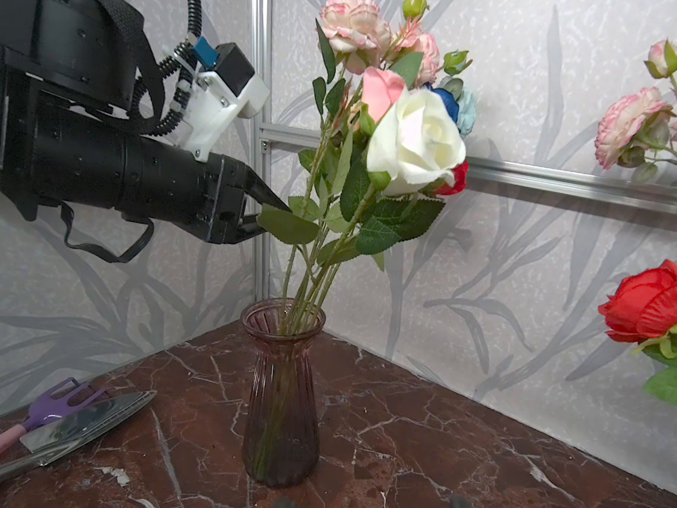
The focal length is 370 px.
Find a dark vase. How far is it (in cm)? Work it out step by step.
Position in the image: (280, 441)
Endpoints: (283, 299), (283, 486)
Size in pixels = 486 - 299 = 187 px
Real size ≈ 22.5 cm
Distance from the camera = focal length * real size / size in pixels = 370 * 22.5 / 187 = 44.5 cm
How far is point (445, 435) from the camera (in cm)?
60.3
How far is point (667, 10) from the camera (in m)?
0.45
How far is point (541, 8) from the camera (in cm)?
52.1
